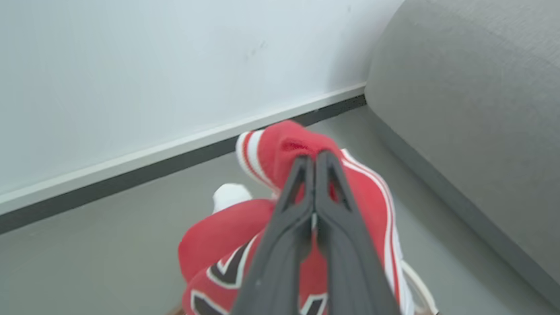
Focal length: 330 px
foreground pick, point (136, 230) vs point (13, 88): point (13, 88)
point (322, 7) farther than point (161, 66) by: 7 cm
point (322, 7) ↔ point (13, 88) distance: 45 cm
